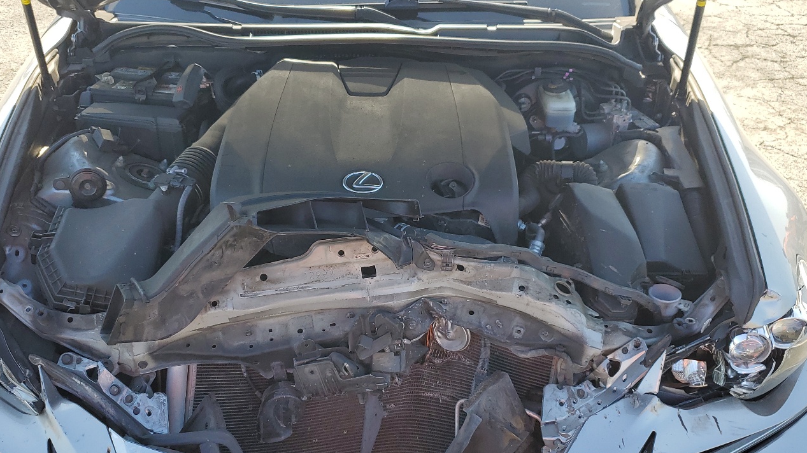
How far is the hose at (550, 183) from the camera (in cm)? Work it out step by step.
Edges: (518, 206), (595, 173)
Actual span ≈ 17.5 cm
Span in the image = sqrt((595 - 518)^2 + (206 - 173)^2) = 84 px
Focal length ≈ 760 px
Depth = focal length * actual span / span in the image = 760 * 17.5 / 84 = 158.3 cm
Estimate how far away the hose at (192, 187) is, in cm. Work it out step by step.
Edges: (230, 110), (174, 251)
Actual span ≈ 32.3 cm
Span in the image = sqrt((230 - 174)^2 + (251 - 110)^2) = 152 px
Depth = focal length * actual span / span in the image = 760 * 32.3 / 152 = 161.5 cm
